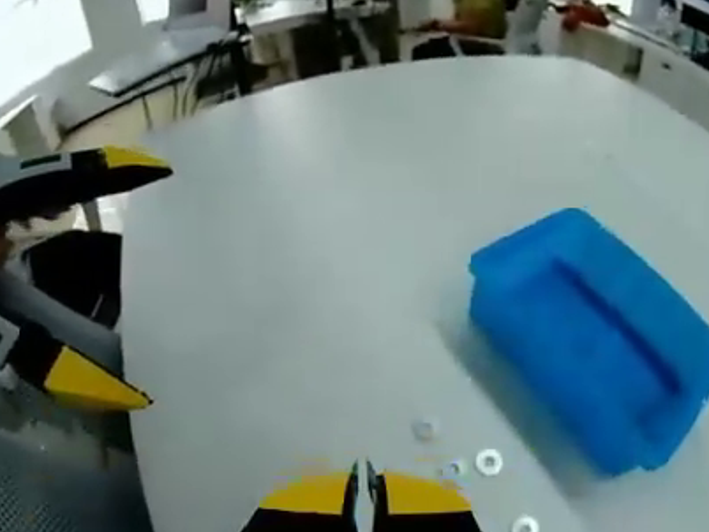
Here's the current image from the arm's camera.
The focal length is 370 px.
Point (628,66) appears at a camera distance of 7 feet.
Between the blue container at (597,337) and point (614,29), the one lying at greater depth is point (614,29).
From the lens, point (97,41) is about 9 feet away.
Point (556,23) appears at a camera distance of 7 feet.
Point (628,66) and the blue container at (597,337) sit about 12 feet from each other.
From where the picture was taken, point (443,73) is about 2 feet away.
